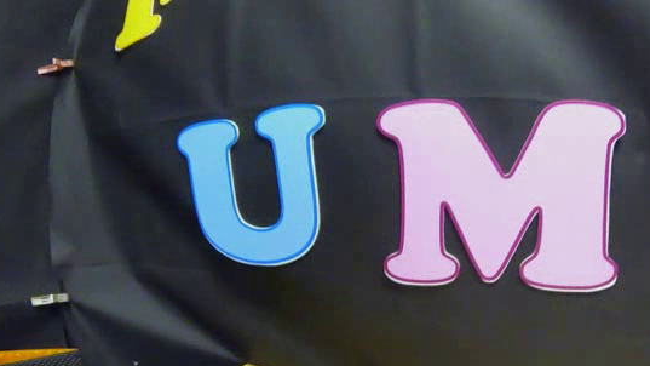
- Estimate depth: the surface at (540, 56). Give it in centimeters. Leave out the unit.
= 44.0
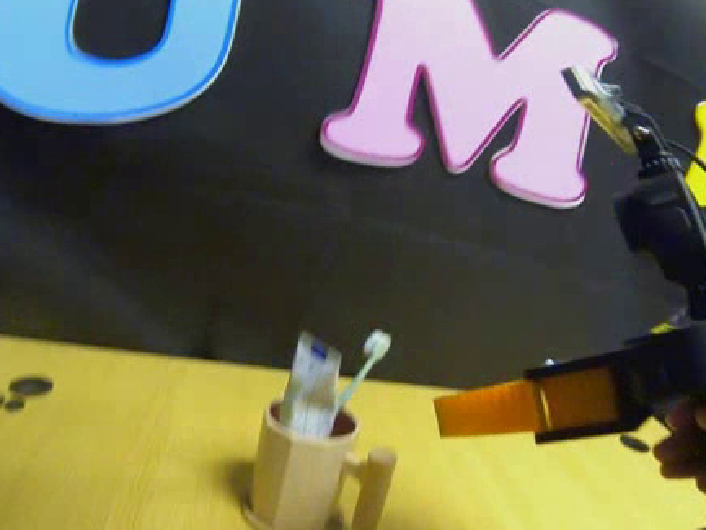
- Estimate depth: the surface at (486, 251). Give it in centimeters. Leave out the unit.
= 66.3
